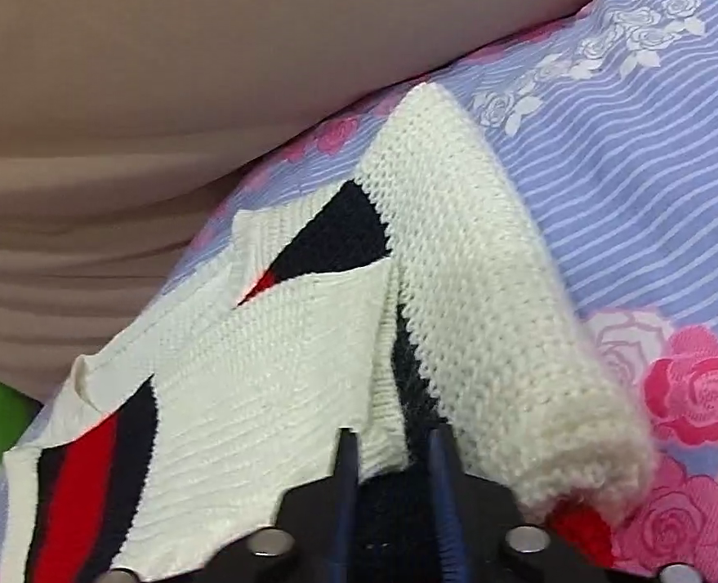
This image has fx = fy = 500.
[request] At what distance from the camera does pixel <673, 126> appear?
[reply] From the lens, pixel <673, 126> is about 5.1 inches away.
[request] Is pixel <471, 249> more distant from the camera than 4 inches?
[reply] yes
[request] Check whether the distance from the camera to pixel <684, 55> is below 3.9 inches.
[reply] no
